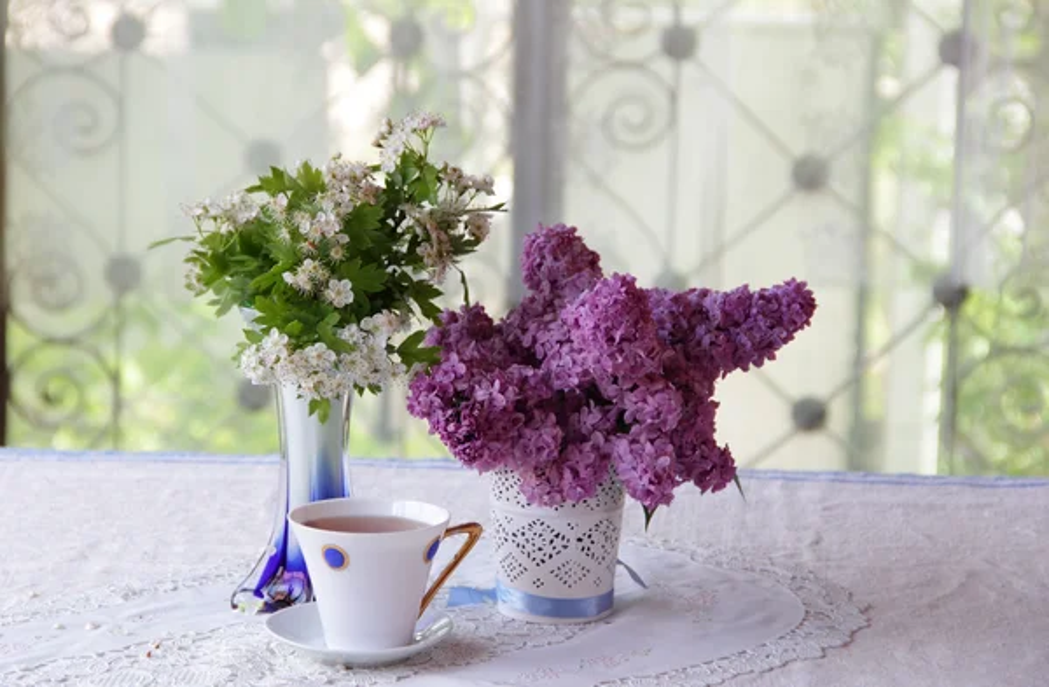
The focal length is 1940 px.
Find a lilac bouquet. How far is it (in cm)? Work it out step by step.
Pixel: (600, 378)
Edge pixels: (408, 402), (806, 326)
Size in pixels = √((806 − 408)² + (402 − 326)²) = 405 px
Physical size ≈ 29.1 cm
Depth = focal length × physical size ÷ size in pixels = 1940 × 29.1 ÷ 405 = 139.4 cm
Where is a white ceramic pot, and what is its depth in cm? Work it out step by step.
Pixel: (555, 553)
Edge pixels: (513, 472), (586, 621)
Size in pixels = √((586 − 513)² + (621 − 472)²) = 166 px
Physical size ≈ 12.4 cm
Depth = focal length × physical size ÷ size in pixels = 1940 × 12.4 ÷ 166 = 144.9 cm
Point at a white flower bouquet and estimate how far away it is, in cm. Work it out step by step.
Pixel: (340, 261)
Edge pixels: (238, 352), (490, 177)
Size in pixels = √((490 − 238)² + (352 − 177)²) = 307 px
Physical size ≈ 22.0 cm
Depth = focal length × physical size ÷ size in pixels = 1940 × 22.0 ÷ 307 = 139.0 cm
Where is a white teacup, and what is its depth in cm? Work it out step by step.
Pixel: (375, 565)
Edge pixels: (320, 616), (441, 507)
Size in pixels = √((441 − 320)² + (616 − 507)²) = 163 px
Physical size ≈ 11.1 cm
Depth = focal length × physical size ÷ size in pixels = 1940 × 11.1 ÷ 163 = 132.1 cm
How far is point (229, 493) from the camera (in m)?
1.822
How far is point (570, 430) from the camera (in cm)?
140.8
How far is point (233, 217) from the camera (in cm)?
140.3
